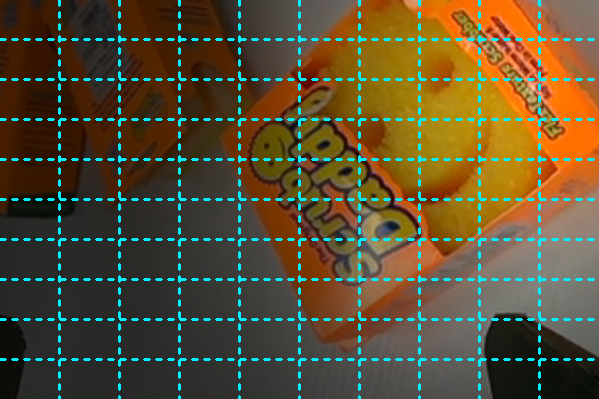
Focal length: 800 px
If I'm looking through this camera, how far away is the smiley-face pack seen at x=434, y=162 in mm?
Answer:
approx. 293 mm
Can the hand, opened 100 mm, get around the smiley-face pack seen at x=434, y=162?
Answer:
nope
